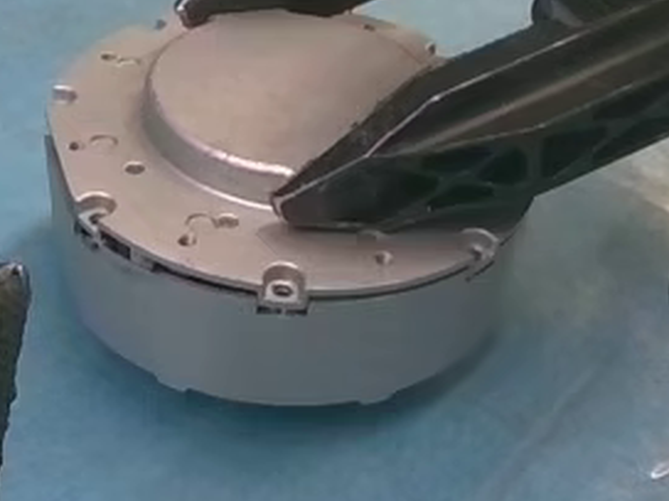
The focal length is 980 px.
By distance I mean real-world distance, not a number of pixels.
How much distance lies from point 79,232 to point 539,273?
0.104 m

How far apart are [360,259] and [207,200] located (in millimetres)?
27

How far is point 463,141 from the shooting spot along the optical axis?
0.470 ft

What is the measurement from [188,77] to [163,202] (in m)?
0.030

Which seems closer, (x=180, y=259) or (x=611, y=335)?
(x=180, y=259)

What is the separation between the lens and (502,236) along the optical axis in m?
0.160

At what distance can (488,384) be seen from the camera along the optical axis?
18.9 centimetres

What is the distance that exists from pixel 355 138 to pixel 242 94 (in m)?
0.034

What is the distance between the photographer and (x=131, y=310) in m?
0.158

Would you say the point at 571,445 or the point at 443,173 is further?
the point at 571,445

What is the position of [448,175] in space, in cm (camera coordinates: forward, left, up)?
(14.8, -1.7, 1.1)

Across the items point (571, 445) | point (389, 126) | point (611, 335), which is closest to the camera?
point (389, 126)

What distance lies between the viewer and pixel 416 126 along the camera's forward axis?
0.144m

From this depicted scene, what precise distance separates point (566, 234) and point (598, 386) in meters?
0.047

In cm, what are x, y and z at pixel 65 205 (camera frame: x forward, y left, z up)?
(16.1, 4.6, 0.8)

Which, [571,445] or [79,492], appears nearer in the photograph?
[79,492]

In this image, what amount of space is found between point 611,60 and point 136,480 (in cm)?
10.1

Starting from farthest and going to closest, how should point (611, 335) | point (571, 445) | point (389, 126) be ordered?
point (611, 335), point (571, 445), point (389, 126)

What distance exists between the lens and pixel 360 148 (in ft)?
0.479

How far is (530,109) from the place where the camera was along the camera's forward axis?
14.4cm

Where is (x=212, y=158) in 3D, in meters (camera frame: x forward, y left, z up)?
(0.160, 0.020, 0.015)

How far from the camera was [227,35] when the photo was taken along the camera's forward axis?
0.614 feet

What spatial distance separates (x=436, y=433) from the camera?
0.178 meters
